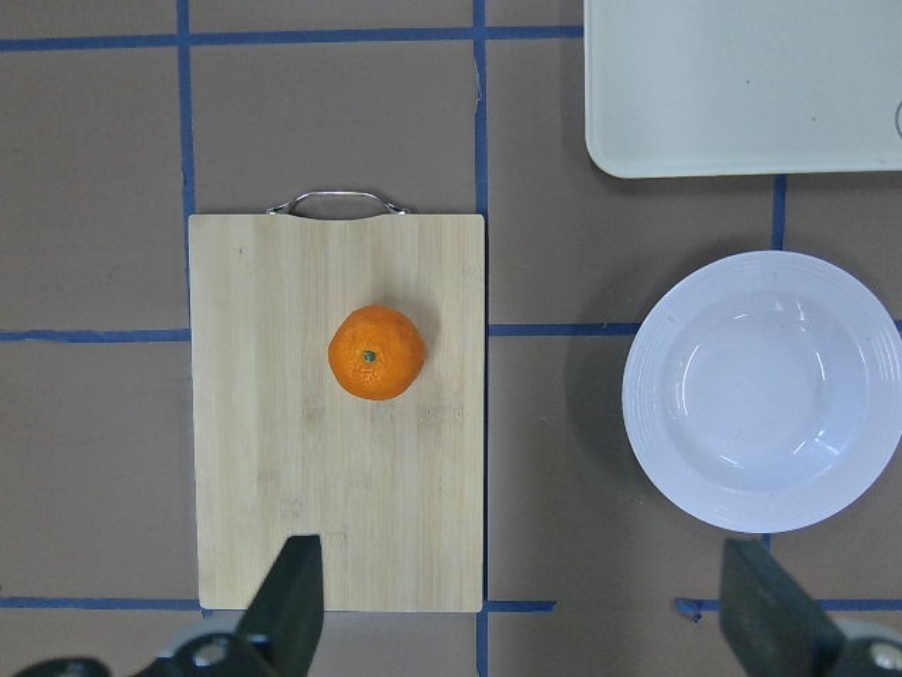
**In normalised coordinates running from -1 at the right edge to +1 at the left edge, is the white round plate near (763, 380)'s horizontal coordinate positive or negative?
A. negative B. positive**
A.

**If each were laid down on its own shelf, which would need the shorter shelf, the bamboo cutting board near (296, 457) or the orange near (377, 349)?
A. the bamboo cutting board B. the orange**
B.

